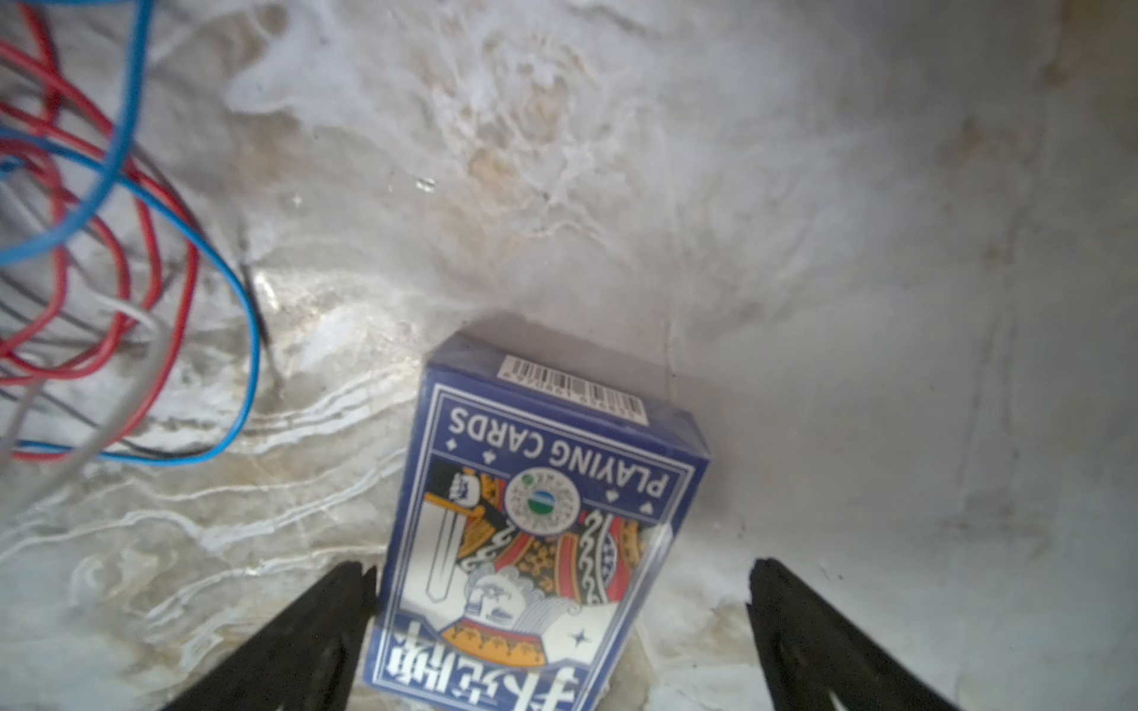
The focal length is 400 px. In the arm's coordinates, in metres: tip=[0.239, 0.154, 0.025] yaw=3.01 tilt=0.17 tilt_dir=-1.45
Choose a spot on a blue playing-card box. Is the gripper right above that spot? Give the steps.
Blue playing-card box: at (541, 522)
Where the gripper would land: (563, 579)
Error right in the picture ≈ -0.004 m
Error up in the picture ≈ 0.019 m
Picture right, in the arm's axes = (cos(yaw), sin(yaw)) = (cos(3.01), sin(3.01)) = (-0.991, 0.131)
Picture up, in the arm's axes = (-sin(yaw), cos(yaw)) = (-0.131, -0.991)
Move = error right × picture right + error up × picture up = -0.004 × (-0.991, 0.131) + 0.019 × (-0.131, -0.991) = (0.001, -0.019) m
Target = tip + move = (0.239, 0.154) + (0.001, -0.019) = (0.240, 0.135) m
Distance to move = √(0.001² + (-0.019)²) = 0.019 m
Lined up (within 0.02 m)? 0.019 < 0.02, so yes
